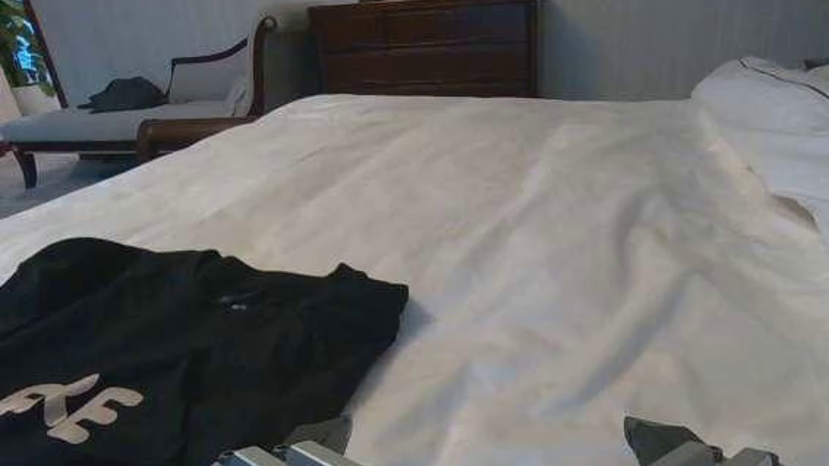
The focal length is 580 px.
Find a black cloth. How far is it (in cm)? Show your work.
Position in the image: (125, 94)
Endpoints: (90, 97), (162, 91)
Span in pixels = √((162 − 90)² + (97 − 91)²) = 72 px
Physical span ≈ 41.9 cm
Distance = focal length × physical span / span in pixels = 580 × 41.9 / 72 = 337.5 cm
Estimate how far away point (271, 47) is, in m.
2.774
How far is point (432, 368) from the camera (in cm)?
42.1
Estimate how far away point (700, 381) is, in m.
0.385
